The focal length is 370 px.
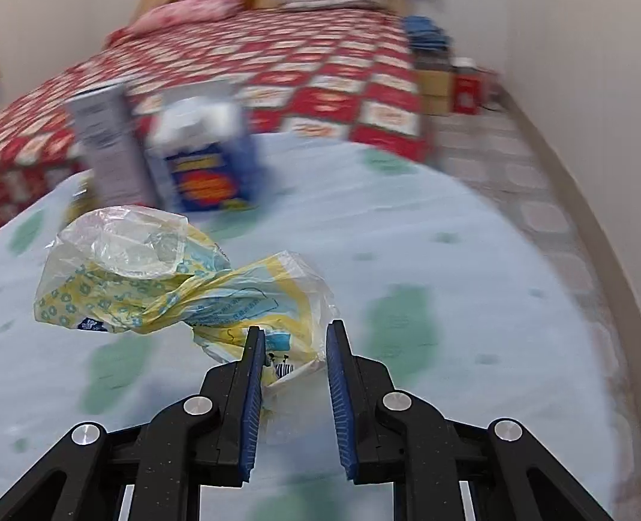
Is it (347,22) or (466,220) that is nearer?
(466,220)

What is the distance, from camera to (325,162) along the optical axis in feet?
1.164

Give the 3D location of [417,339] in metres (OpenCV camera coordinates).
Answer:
(0.057, 0.046, 0.209)

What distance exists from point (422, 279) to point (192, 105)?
0.710 ft

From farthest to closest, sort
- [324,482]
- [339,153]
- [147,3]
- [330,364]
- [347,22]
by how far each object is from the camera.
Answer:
[147,3], [347,22], [339,153], [324,482], [330,364]

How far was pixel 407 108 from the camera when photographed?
0.579 m

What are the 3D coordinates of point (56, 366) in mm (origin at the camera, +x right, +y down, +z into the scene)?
(-182, 77, 202)

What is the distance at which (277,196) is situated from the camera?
0.325 meters

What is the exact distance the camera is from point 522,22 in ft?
5.080

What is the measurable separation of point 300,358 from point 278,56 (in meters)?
0.836

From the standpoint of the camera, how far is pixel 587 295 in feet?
3.220

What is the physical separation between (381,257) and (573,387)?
0.157 metres

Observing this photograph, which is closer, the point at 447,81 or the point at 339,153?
the point at 339,153

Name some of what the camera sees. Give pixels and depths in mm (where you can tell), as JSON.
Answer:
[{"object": "tall white box", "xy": [104, 143], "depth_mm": 271}, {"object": "crumpled yellow-and-clear plastic bag", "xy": [152, 287]}, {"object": "blue carton", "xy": [205, 161], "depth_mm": 288}]

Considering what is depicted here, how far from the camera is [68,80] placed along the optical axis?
1.106 meters

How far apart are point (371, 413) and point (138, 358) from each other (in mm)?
186

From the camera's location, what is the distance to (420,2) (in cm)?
184.2

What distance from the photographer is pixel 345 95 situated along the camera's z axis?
1.819 ft
